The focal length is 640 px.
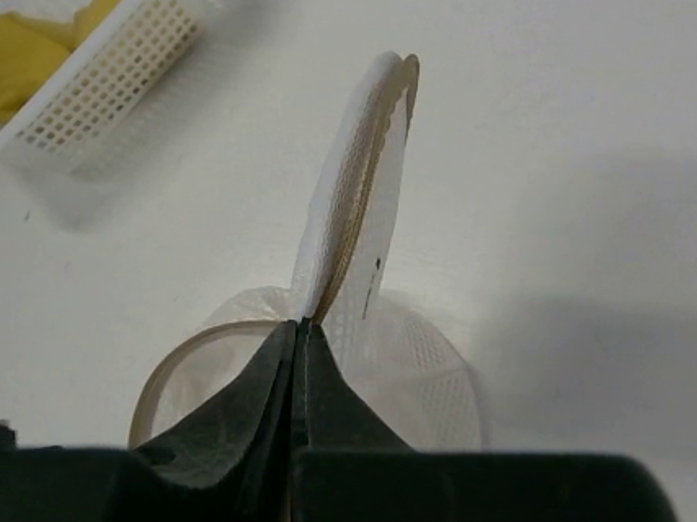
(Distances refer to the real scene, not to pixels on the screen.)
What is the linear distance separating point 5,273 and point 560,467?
61.9 centimetres

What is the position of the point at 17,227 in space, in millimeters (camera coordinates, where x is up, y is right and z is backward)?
(31, -305, -576)

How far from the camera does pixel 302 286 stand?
14.5cm

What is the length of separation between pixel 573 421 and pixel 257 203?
270 mm

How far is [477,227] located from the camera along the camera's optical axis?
426 millimetres

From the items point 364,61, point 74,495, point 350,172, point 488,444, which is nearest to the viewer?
point 74,495

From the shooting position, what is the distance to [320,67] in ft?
1.680

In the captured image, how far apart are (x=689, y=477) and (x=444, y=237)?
0.195 metres

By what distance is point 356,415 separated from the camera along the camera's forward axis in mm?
91

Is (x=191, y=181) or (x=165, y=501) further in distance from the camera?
(x=191, y=181)

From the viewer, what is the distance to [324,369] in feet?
0.369

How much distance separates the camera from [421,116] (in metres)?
0.467

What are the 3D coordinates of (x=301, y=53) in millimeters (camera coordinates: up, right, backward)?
(170, -39, -524)

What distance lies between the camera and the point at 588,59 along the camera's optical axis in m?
0.437

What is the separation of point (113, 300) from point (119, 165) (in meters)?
0.124

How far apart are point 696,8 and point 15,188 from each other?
576 millimetres

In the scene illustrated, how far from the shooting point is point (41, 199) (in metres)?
0.576

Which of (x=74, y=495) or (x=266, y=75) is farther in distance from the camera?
(x=266, y=75)

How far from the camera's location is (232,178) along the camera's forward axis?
1.663ft

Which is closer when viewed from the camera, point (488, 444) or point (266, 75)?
point (488, 444)

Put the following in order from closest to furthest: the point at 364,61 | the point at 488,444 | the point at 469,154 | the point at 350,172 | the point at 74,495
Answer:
the point at 74,495 → the point at 350,172 → the point at 488,444 → the point at 469,154 → the point at 364,61

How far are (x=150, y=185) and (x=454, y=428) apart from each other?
320 mm

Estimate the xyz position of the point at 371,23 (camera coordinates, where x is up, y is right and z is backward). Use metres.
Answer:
(0.188, 0.018, -0.509)
